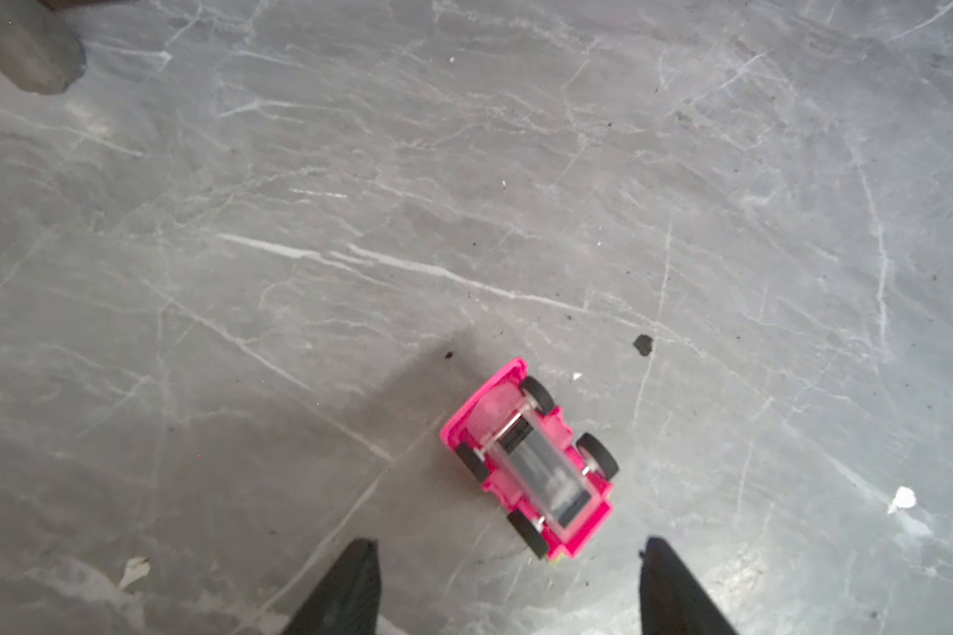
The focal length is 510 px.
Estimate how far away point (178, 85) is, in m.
0.176
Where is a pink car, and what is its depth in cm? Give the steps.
Position in the image: (550, 474)
Edges: (477, 391), (596, 531)
Apparent span = sqrt((596 - 477)^2 + (531 - 391)^2) = 184 px
Actual span ≈ 4.7 cm
Depth = focal length * actual span / apparent span = 510 * 4.7 / 184 = 13.0 cm
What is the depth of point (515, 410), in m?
0.138
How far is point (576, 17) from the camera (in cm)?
21.6
